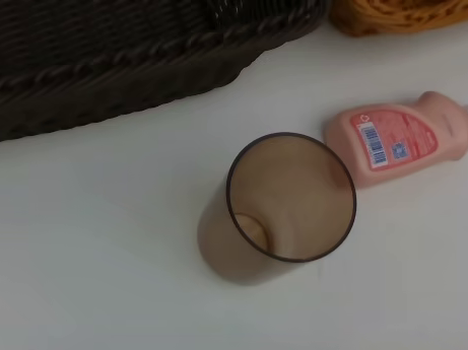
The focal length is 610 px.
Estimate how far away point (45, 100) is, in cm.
30.6
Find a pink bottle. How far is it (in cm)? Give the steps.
Location: (385, 142)
Endpoints: (399, 104), (415, 170)
Span in pixels = √((415 - 399)² + (170 - 104)²) = 68 px
Real span ≈ 4.6 cm
Depth = focal length · real span / span in pixels = 610 · 4.6 / 68 = 41.3 cm
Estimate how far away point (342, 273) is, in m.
0.415
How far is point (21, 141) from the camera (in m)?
0.394
